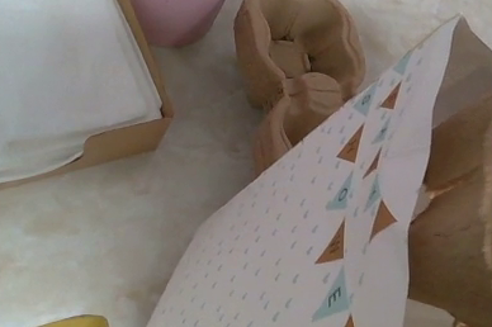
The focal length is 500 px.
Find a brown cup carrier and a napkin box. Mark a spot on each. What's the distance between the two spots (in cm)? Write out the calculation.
Brown cup carrier: at (301, 61), depth ≈ 44.9 cm
Napkin box: at (135, 138), depth ≈ 35.3 cm
Gap across the image ≈ 13.9 cm
Depth gap = 44.9 − 35.3 = 9.6 cm
Distance = √(gap across the image² + depth gap²) = √(13.9² + 9.6²) = 16.9 cm
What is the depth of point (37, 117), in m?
0.31
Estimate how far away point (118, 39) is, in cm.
36.1
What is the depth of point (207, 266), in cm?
26.6
